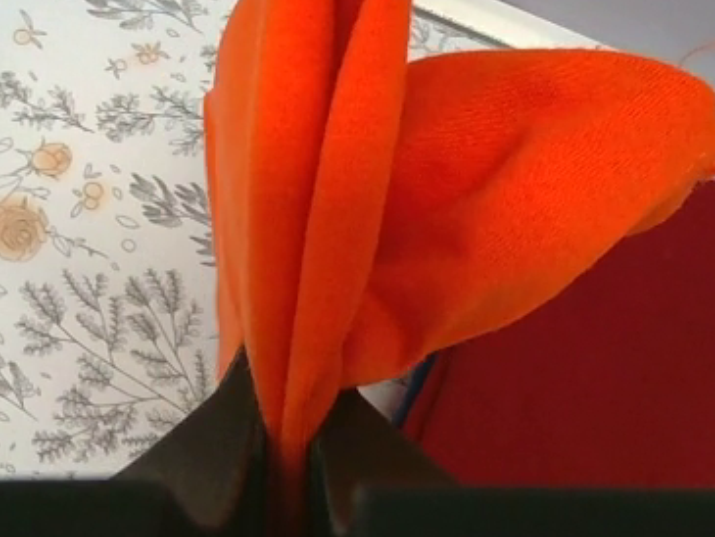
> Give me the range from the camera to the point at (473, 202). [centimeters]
About 12.3 cm
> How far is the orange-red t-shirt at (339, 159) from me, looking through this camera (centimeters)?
About 9.3 cm
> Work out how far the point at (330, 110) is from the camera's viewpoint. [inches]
About 3.8 in
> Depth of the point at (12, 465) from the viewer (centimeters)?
About 34.6 cm
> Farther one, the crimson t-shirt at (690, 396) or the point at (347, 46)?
The crimson t-shirt at (690, 396)
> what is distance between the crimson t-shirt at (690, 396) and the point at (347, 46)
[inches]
About 10.2 in
